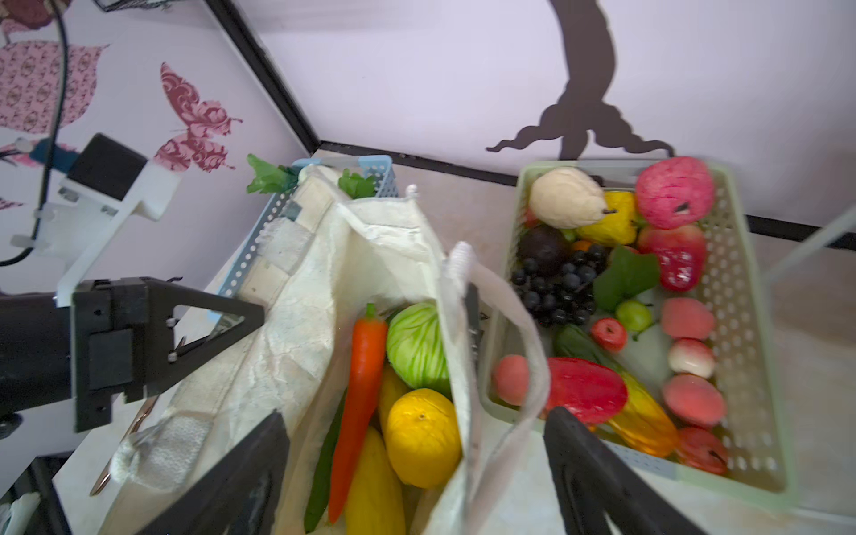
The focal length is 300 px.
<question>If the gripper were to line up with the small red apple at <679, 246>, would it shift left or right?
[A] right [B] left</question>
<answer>[A] right</answer>
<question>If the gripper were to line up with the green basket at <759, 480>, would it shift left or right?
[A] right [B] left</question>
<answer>[A] right</answer>
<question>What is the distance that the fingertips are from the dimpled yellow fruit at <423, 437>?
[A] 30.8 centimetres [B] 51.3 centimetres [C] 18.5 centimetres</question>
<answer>[C] 18.5 centimetres</answer>
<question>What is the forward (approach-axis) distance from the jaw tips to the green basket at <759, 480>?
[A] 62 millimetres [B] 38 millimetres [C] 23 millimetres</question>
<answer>[A] 62 millimetres</answer>
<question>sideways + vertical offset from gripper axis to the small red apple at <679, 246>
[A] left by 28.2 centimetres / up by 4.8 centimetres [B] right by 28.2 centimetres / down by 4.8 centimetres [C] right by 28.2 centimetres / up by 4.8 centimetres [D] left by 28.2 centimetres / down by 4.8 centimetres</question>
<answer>[B] right by 28.2 centimetres / down by 4.8 centimetres</answer>
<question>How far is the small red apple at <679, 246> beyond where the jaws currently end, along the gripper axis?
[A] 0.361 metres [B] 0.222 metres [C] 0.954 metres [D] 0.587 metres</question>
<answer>[B] 0.222 metres</answer>
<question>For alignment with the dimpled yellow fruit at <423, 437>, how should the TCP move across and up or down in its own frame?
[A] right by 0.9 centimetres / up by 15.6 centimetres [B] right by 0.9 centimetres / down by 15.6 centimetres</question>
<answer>[B] right by 0.9 centimetres / down by 15.6 centimetres</answer>
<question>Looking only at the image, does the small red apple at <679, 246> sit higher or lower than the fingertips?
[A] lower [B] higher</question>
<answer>[B] higher</answer>
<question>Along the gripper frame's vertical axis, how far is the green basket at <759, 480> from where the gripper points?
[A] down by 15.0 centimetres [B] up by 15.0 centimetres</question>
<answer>[A] down by 15.0 centimetres</answer>
